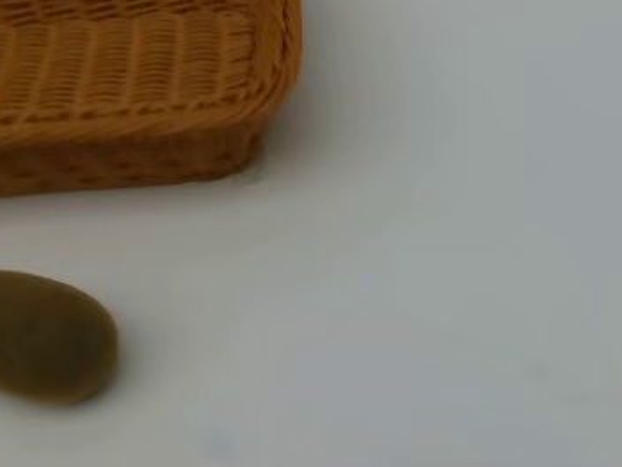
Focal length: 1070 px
Weighing the kiwi at (25, 334) against pixel (551, 139) for camera distance, the nearer is the kiwi at (25, 334).
Pixel (231, 331) lies at roughly 19.1 inches from the camera.
Looking through the camera, pixel (22, 320) is about 17.5 inches away.
Of the two, pixel (244, 38) and pixel (271, 87), the one nearest the camera is pixel (271, 87).
